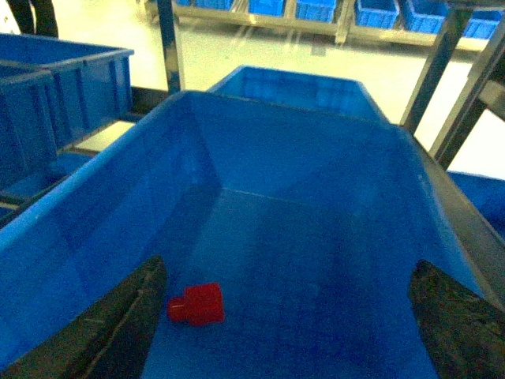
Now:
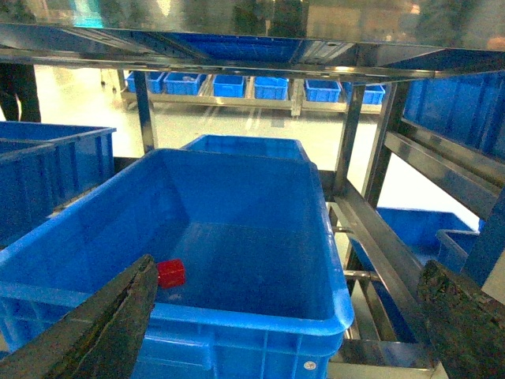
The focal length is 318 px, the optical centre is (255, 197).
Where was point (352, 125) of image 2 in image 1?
[438, 68]
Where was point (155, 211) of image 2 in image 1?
[177, 175]
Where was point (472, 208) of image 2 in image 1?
out of view
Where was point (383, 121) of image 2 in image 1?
[485, 64]
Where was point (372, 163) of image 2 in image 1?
[453, 121]
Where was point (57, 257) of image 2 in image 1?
[18, 291]
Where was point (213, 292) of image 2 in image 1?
[251, 304]
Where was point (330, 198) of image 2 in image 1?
hidden
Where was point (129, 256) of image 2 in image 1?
[142, 242]
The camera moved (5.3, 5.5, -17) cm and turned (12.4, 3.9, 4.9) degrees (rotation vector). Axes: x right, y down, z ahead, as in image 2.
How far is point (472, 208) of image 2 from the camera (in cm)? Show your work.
In image 1: out of view, so can't triangulate
Estimated depth ≈ 56.7 cm
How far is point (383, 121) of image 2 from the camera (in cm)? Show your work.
In image 1: (485, 64)
Lens distortion: small
Corrected for the turn = (485, 64) rotated by (-12.4, -3.9, -4.9) degrees = (432, 127)
Shift in x = 432 - 383 = 49 px
Pixels from centre = 432 - 255 = 177 px
Depth = (focal length × move right - pixels from centre × move ahead) / shift = (318 × 5.3 - 177 × (-17)) / 49 = (1685.4 - (-3009)) / 49 = 4694.4 / 49 = 95.8 cm
